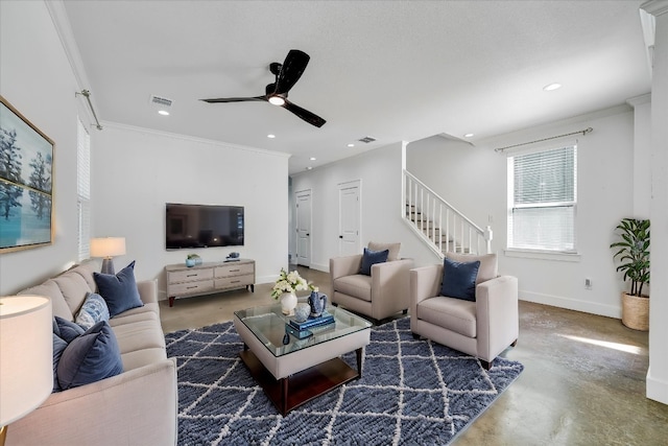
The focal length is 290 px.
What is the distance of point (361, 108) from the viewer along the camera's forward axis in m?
3.55

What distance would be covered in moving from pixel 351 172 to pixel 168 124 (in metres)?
3.43

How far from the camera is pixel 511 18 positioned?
2.01m

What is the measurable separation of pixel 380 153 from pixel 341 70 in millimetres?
2914

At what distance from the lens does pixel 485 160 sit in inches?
189

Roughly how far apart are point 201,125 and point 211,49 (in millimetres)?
1988

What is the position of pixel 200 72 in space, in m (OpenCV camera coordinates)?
(-1.25, -1.41, 2.70)

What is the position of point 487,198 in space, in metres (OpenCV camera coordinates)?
(2.55, -0.40, 4.76)

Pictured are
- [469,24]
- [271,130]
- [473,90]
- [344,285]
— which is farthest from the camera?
[271,130]

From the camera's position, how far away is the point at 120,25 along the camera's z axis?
2.08 meters

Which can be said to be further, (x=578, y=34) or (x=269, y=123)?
(x=269, y=123)

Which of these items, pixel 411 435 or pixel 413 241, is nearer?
pixel 411 435

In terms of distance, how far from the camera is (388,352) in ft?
8.43

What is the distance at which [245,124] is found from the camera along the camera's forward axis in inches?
161

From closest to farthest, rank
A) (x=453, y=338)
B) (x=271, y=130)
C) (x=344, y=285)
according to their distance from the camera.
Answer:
(x=453, y=338)
(x=344, y=285)
(x=271, y=130)

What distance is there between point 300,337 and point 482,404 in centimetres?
127

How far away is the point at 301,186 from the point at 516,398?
6581 mm

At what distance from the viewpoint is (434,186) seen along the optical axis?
563 cm

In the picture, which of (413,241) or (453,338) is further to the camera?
(413,241)

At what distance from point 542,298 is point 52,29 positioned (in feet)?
19.4

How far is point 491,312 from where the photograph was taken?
2.29 m

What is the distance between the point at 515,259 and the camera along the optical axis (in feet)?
14.6

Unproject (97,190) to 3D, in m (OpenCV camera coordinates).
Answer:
(-3.25, -0.44, 3.95)
